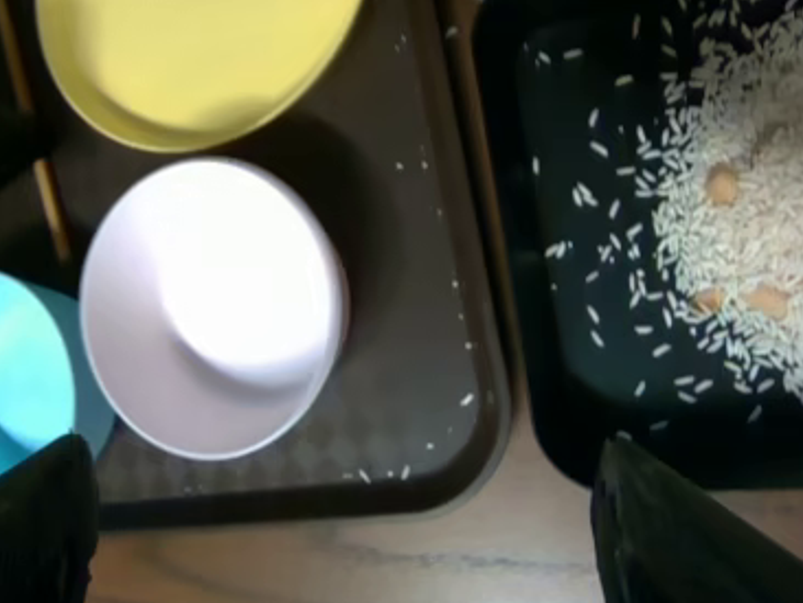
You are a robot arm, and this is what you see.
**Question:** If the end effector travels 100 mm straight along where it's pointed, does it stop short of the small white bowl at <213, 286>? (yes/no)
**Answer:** yes

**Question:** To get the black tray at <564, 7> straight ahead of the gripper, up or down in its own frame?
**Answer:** You'd move up.

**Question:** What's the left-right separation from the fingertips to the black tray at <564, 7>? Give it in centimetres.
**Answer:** Estimate: 8.8 cm to the right.

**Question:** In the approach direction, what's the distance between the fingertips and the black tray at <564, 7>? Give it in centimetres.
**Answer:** I'd say 21.7 cm.

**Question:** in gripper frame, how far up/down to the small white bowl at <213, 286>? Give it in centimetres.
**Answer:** It's 8.6 cm down.

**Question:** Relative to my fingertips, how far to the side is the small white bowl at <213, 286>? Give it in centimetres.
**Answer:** Should be 5.8 cm to the left.

